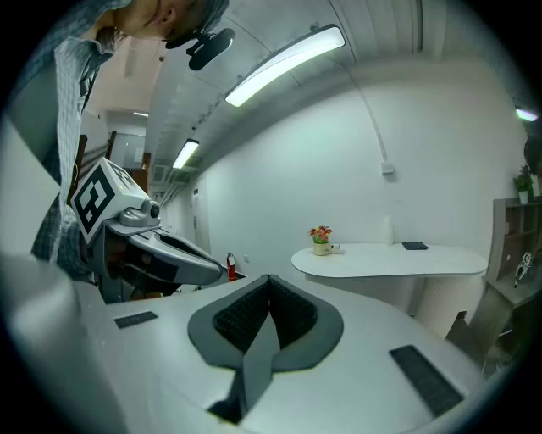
<question>Does the spot at pixel (x=185, y=196) sit beyond the 6.6 feet mark from the camera? Return a boolean.</question>
<answer>True</answer>
<question>Does the spot at pixel (x=215, y=131) sit beyond the 4 feet mark from the camera? Return a boolean.</question>
<answer>True</answer>
<question>Does the spot at pixel (x=288, y=175) sit beyond the 2 feet mark from the camera? Return a boolean.</question>
<answer>True</answer>
<question>Does the spot at pixel (x=275, y=180) sit beyond the 7 feet mark from the camera? Return a boolean.</question>
<answer>False</answer>
<question>Does the spot at pixel (x=337, y=159) sit beyond the 7 feet mark from the camera? Return a boolean.</question>
<answer>False</answer>
